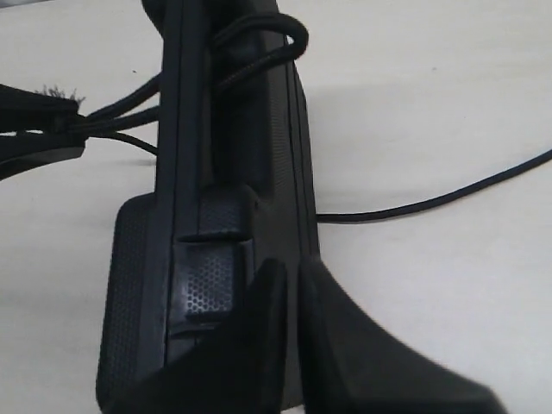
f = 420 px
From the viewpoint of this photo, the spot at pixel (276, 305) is nine centimetres away.
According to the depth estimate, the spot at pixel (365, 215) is thirty-seven centimetres from the camera.
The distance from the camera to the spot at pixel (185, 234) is sixteen centimetres.
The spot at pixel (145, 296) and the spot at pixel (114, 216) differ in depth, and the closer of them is the spot at pixel (145, 296).
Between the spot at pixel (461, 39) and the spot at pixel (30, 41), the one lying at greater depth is the spot at pixel (30, 41).
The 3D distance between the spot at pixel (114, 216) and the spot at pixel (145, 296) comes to thirty-one centimetres.
